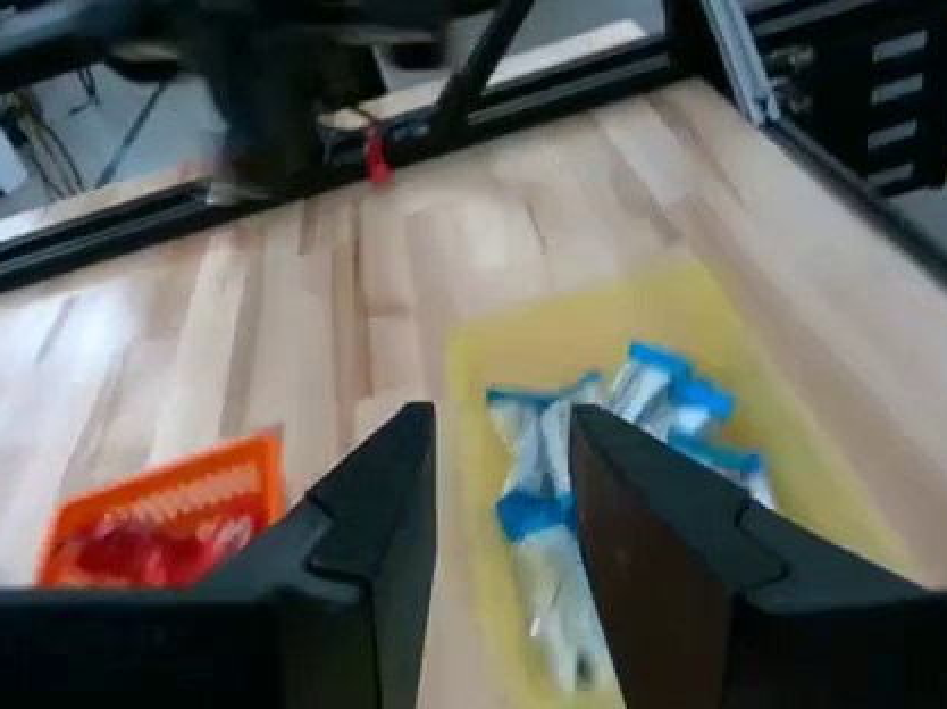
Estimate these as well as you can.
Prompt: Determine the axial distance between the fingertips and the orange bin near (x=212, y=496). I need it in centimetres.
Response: approx. 21 centimetres

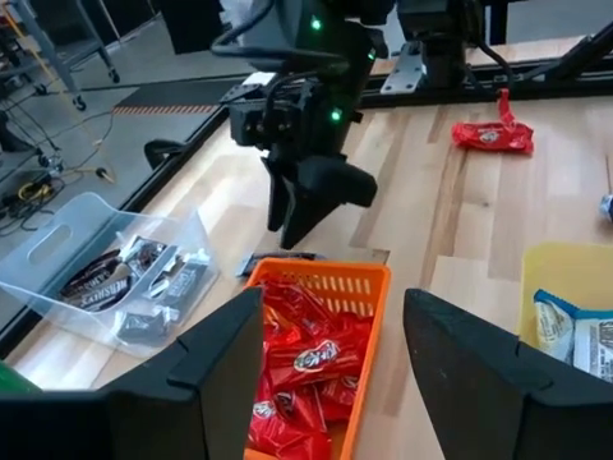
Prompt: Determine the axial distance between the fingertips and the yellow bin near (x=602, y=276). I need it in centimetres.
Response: approx. 15 centimetres

